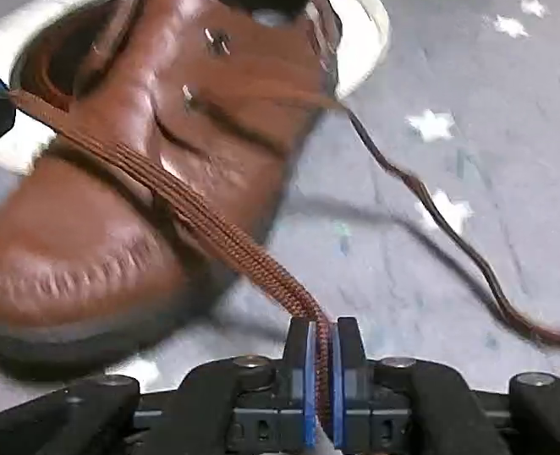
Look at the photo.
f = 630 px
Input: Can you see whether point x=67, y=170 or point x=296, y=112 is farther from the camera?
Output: Point x=296, y=112
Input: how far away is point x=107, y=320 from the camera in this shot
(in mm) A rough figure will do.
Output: 220 millimetres
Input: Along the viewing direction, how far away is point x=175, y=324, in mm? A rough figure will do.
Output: 249 millimetres
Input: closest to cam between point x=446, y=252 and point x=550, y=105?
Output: Point x=446, y=252
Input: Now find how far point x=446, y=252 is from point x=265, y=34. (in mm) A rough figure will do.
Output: 132 millimetres
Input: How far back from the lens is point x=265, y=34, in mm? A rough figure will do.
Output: 287 millimetres
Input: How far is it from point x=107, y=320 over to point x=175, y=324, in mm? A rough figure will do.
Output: 36 millimetres
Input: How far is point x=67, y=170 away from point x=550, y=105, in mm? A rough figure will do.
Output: 277 millimetres
